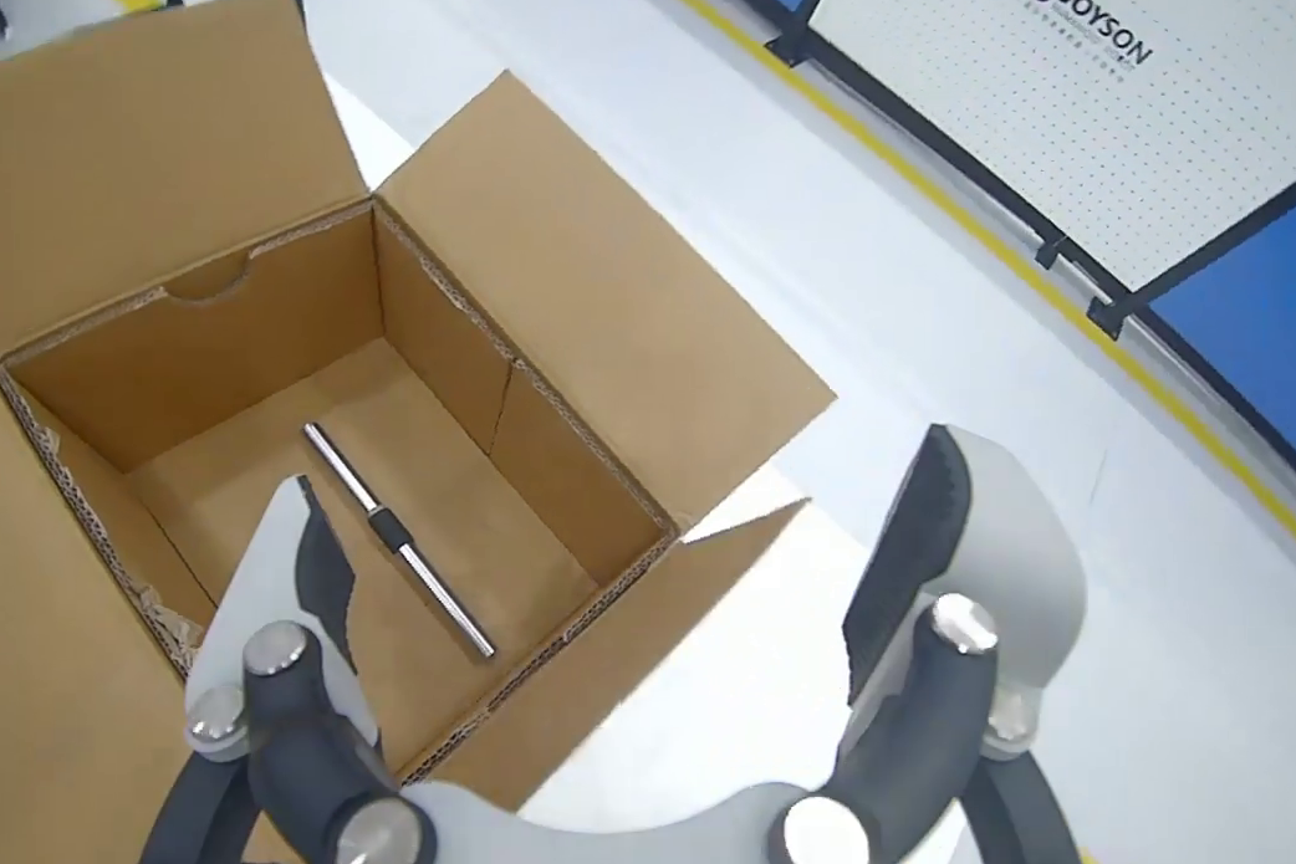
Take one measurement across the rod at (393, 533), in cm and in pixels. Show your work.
Physical size ≈ 22.7 cm
Edges: (303, 425), (494, 655)
Size in pixels = √((494 - 303)² + (655 - 425)²) = 299 px
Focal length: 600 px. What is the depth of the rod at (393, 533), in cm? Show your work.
Depth = focal length × physical size / size in pixels = 600 × 22.7 / 299 = 45.6 cm
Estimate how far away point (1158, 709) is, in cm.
137.1
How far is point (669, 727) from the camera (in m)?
0.45
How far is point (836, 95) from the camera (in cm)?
220.1
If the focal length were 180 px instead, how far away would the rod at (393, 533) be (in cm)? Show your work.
Depth = focal length × physical size / size in pixels = 180 × 22.7 / 299 = 13.7 cm
